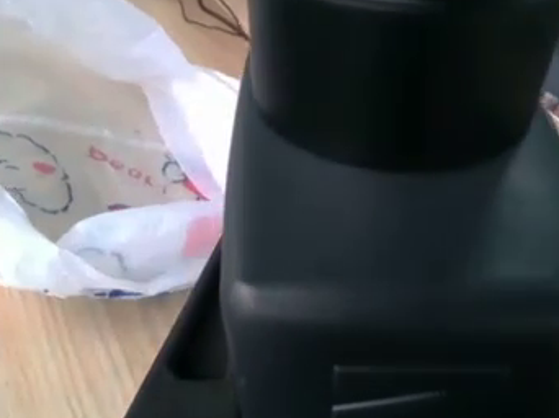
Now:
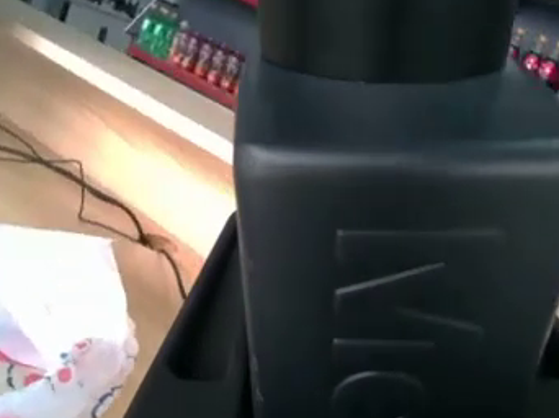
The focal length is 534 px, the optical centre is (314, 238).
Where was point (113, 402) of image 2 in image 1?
hidden
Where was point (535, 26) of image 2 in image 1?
out of view
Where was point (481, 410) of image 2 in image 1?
on the gripper
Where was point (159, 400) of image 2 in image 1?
on the gripper
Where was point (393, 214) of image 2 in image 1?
on the gripper
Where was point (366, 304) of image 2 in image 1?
on the gripper
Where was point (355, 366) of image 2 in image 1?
on the gripper
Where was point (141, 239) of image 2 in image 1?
hidden
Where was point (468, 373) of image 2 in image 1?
on the gripper
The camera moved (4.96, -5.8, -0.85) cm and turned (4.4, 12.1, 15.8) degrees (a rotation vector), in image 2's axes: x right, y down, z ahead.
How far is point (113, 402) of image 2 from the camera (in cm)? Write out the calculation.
In image 1: hidden, so can't triangulate
Estimated depth ≈ 38.7 cm
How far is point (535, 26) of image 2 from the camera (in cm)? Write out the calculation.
In image 1: out of view, so can't triangulate
Estimated depth ≈ 213.3 cm
